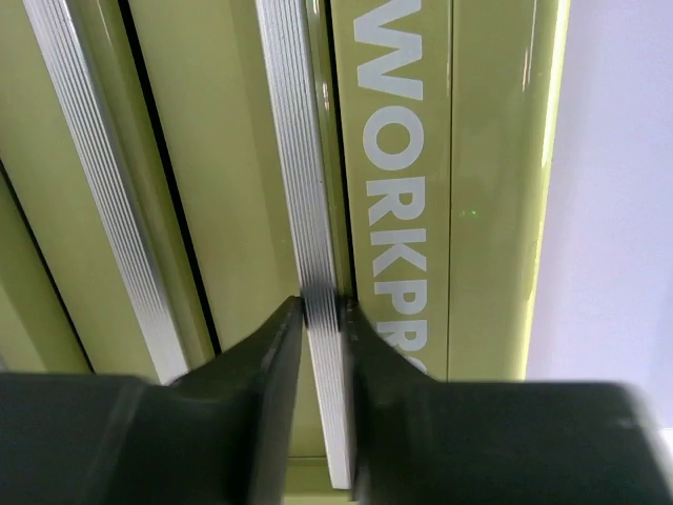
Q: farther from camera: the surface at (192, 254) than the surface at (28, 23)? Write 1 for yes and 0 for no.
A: 1
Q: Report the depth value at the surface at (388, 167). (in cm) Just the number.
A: 11.8
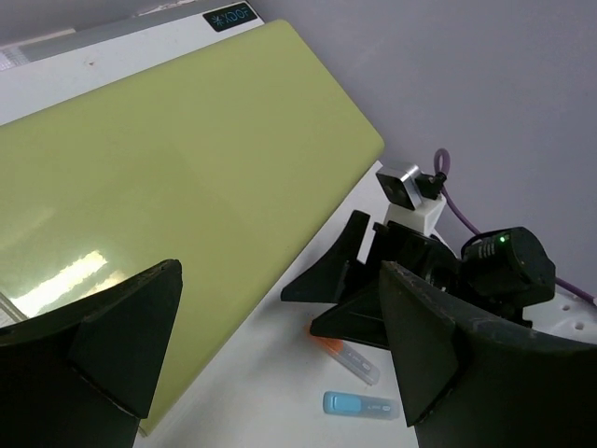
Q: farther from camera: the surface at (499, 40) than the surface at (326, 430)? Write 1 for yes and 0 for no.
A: 1
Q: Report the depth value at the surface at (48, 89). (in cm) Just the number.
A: 38.4
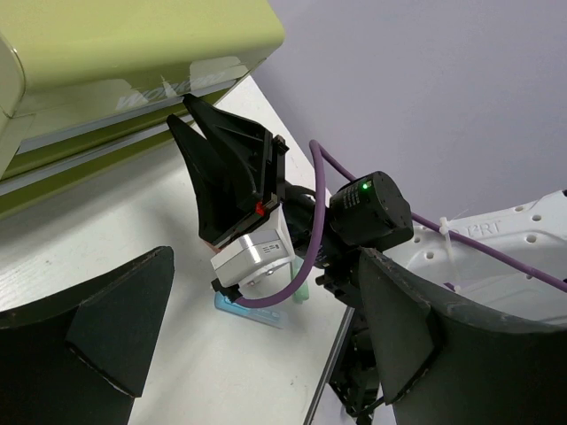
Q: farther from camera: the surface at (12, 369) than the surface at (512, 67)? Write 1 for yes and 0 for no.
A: 0
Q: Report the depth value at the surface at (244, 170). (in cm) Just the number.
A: 27.7
